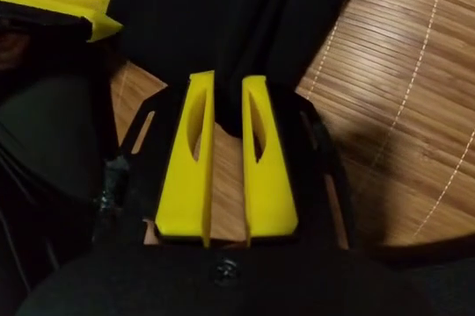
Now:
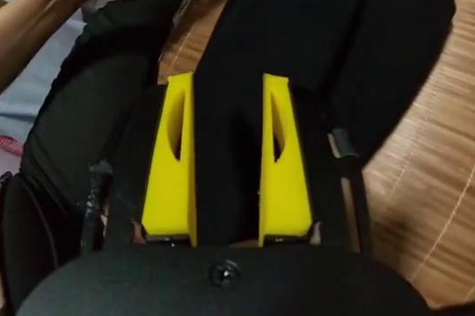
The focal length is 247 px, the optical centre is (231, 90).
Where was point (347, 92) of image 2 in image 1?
out of view
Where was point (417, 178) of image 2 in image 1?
[438, 66]
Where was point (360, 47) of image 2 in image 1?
out of view
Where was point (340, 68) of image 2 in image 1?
out of view
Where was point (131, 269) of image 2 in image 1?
on the gripper
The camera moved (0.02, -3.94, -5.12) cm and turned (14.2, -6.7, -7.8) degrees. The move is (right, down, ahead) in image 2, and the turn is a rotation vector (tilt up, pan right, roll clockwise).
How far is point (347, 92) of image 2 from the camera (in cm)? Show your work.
Same point in image 1: out of view, so can't triangulate
Estimated depth ≈ 21.2 cm
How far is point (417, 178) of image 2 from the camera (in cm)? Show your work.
Same point in image 1: (438, 66)
Lens distortion: too large to triangulate
Estimated depth ≈ 16.7 cm
